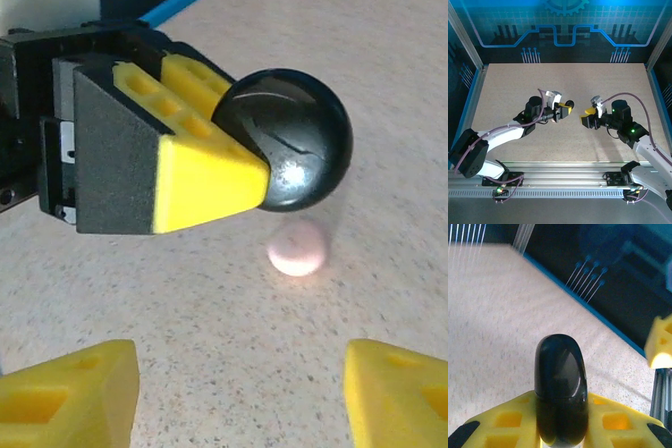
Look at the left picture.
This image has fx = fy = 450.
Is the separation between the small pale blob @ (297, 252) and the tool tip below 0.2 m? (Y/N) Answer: N
